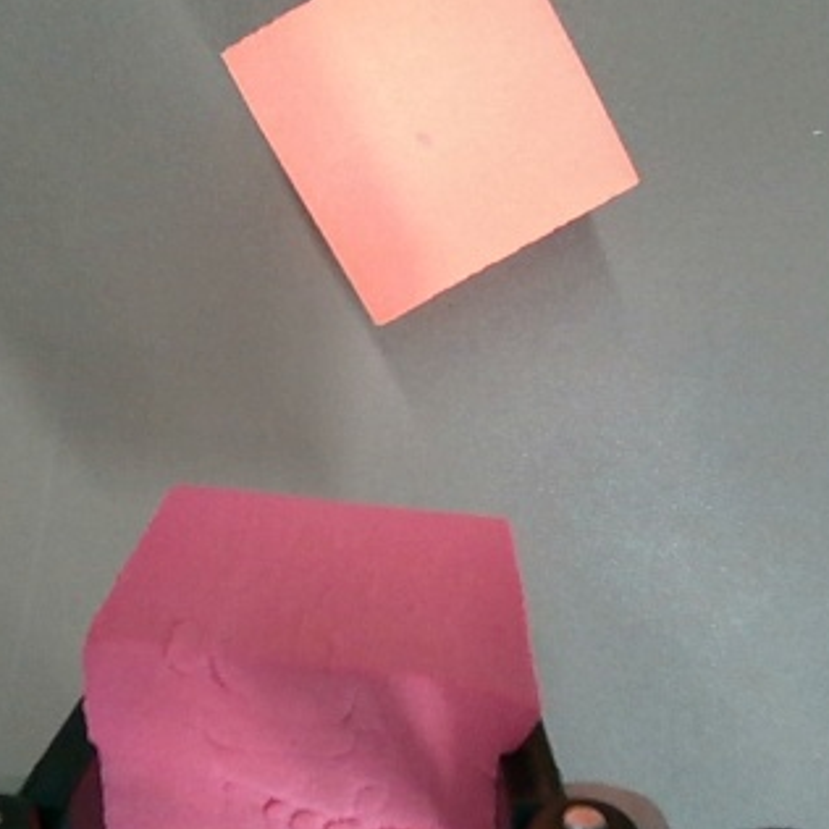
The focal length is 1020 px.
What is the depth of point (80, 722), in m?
0.142
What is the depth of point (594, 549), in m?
0.281
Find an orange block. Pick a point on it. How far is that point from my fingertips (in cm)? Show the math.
Where the fingertips would meet: pixel (309, 768), depth ≈ 16.4 cm
Orange block: pixel (426, 103), depth ≈ 19.4 cm
Ahead = object depth − fingertip depth = 19.4 − 16.4 = 3.0 cm
Right of the fingertips ≈ 2.1 cm
Down from the fingertips ≈ -11.6 cm
Distance = √(ahead² + right² + down²) = √(3.0² + 2.1² + (-11.6)²) = 12.2 cm
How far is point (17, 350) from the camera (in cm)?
26.6
